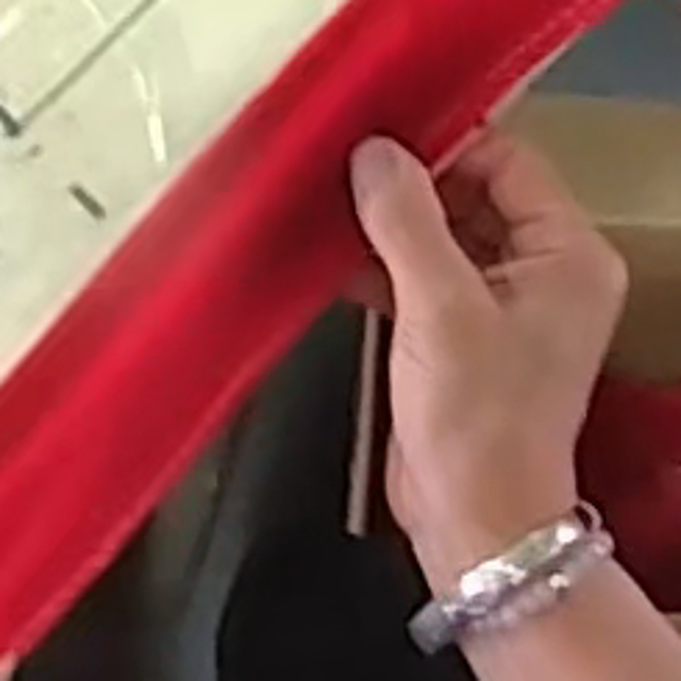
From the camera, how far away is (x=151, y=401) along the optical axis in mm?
440

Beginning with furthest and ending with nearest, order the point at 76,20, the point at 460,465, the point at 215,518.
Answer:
the point at 215,518
the point at 76,20
the point at 460,465

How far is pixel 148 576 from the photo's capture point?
1147 millimetres

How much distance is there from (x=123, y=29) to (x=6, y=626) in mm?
172

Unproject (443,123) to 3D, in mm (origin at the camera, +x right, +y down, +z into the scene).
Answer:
(29, -62, 446)

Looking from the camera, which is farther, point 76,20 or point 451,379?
point 76,20

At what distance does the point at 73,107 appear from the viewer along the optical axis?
464mm

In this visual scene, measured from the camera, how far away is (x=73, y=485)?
1.453ft

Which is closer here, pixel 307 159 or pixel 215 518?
pixel 307 159

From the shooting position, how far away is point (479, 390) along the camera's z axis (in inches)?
16.45

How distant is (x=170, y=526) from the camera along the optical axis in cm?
114.9

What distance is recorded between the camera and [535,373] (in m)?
0.425

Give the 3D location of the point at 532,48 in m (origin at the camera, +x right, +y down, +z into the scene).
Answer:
(0.055, -0.083, 0.443)

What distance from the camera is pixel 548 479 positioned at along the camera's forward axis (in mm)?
429

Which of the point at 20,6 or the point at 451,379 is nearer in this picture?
the point at 451,379

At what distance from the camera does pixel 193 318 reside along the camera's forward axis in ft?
1.443

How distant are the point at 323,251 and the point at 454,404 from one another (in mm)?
60

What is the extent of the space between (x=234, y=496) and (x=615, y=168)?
1.305 feet

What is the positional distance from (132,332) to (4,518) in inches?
2.42

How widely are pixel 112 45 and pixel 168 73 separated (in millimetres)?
19

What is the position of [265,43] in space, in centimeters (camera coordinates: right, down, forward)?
(-2.2, -8.7, 45.7)

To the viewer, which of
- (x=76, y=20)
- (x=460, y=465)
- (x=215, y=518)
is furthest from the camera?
(x=215, y=518)

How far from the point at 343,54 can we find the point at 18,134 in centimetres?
10.0
